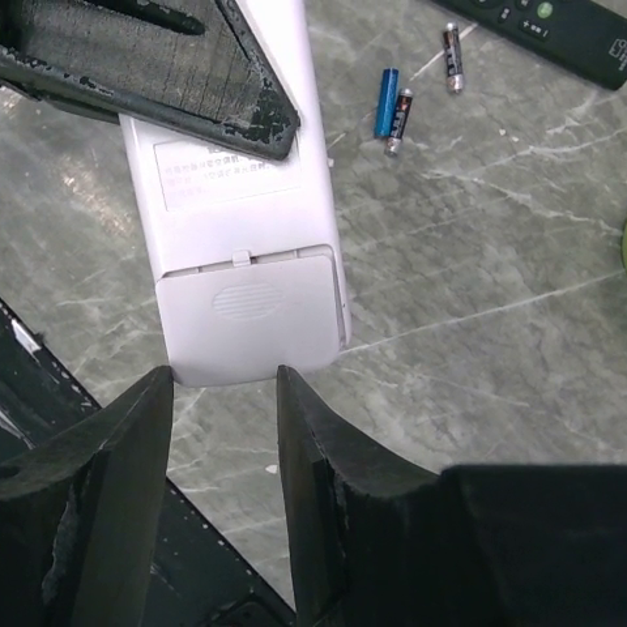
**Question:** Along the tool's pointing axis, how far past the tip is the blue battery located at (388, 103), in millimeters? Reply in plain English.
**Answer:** The fingertips would come level with the blue battery located at (388, 103) after a forward move of 247 millimeters.

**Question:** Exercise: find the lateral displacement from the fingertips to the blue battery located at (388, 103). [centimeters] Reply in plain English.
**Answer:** The left-right offset of the blue battery located at (388, 103) with respect to the end effector is 10.3 centimeters to the right.

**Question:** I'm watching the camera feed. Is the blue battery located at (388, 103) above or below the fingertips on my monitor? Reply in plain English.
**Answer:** In the frame, the blue battery located at (388, 103) is above the fingertips.

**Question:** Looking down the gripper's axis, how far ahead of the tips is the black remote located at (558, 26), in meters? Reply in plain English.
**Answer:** The forward offset of the black remote located at (558, 26) from the gripper's fingertips along the gripper's pointing direction is 0.270 meters.

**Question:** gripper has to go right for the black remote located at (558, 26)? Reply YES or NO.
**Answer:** YES

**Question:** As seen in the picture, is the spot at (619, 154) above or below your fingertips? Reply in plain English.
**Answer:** In the picture, the spot at (619, 154) is above the fingertips.

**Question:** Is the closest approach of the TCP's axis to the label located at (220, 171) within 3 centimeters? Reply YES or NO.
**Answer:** NO

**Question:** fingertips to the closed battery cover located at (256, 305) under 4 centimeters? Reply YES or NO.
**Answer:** YES

